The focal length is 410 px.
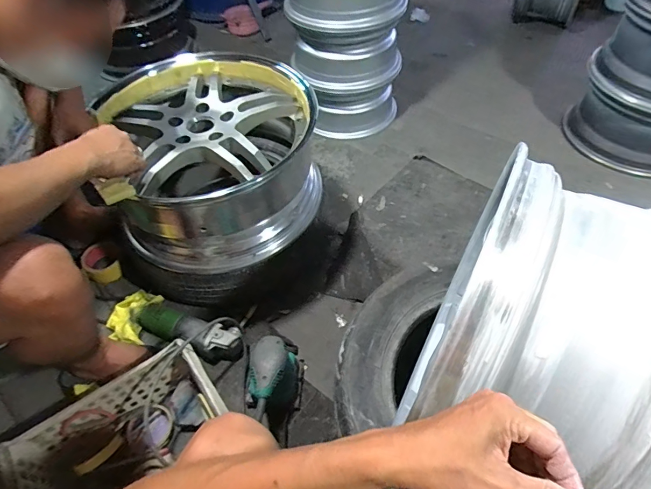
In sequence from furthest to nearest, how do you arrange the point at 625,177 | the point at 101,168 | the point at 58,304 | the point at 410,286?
the point at 625,177 → the point at 410,286 → the point at 101,168 → the point at 58,304

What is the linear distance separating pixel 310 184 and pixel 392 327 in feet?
1.22

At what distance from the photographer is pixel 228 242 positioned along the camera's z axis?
2.848ft

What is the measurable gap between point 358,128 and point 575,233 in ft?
3.42

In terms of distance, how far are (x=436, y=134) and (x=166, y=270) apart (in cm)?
96.1

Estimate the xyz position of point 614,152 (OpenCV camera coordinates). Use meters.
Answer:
(0.902, -0.288, 1.283)

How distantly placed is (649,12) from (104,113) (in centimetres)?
135.0

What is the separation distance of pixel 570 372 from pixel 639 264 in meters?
0.13

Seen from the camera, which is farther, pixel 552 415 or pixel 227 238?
pixel 227 238

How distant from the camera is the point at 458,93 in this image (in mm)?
1549

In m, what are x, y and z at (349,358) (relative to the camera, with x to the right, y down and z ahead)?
(0.042, 0.201, 0.721)

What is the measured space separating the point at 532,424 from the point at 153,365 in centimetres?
68.4

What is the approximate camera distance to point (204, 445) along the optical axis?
381 mm

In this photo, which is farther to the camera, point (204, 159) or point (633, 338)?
point (204, 159)

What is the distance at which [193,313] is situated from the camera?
3.025 feet

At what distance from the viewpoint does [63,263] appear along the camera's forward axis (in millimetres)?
523

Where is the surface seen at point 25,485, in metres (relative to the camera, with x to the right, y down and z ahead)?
(-0.496, 0.397, 0.677)

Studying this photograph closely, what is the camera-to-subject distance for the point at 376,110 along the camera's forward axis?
4.512ft

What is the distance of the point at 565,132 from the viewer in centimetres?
135.1

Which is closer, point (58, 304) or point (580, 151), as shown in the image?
point (58, 304)

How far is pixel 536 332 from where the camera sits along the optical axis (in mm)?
390

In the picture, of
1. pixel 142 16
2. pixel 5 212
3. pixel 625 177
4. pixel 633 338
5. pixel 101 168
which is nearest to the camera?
pixel 633 338

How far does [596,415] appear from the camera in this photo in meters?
0.37
